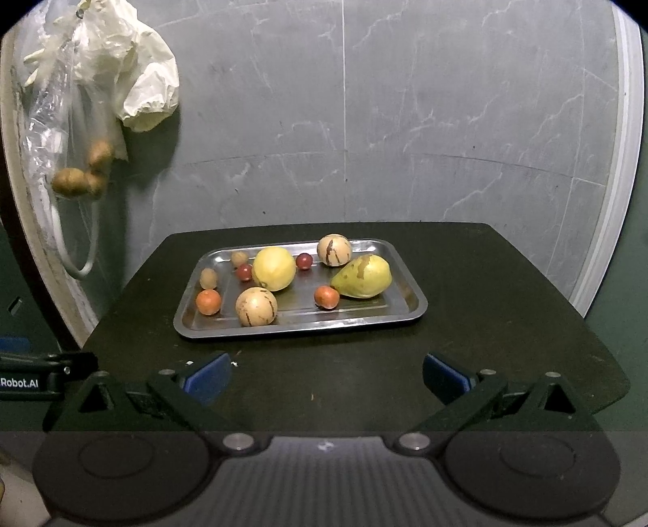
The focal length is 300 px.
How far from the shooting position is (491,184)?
1.763ft

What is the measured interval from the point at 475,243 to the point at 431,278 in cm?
16.7

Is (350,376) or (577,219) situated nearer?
(350,376)

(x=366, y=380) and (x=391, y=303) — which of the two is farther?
(x=391, y=303)

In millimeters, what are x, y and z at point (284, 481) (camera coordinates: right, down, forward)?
(-8, 34, 43)

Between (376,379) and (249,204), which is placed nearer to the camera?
(376,379)

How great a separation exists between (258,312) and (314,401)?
0.114 meters

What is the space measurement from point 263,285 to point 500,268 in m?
0.368

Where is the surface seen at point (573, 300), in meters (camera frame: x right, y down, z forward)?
(0.753, 0.047, 0.702)

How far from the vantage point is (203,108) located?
0.443m

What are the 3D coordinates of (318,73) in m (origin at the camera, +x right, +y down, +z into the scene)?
(-0.018, -0.361, 0.423)

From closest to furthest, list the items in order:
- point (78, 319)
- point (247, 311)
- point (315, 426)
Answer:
point (315, 426), point (247, 311), point (78, 319)

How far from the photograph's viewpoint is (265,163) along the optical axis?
51.2cm

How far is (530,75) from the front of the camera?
39.6cm

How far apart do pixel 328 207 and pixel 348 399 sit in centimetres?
39.8

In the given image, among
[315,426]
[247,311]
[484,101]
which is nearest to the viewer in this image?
[315,426]

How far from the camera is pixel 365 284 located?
351 mm

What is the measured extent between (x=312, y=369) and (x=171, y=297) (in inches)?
9.50

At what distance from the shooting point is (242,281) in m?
0.415

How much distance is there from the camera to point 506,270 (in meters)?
0.429

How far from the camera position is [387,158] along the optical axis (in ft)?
1.689

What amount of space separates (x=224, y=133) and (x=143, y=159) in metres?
0.185

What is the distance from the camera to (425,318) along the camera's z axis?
1.136 feet
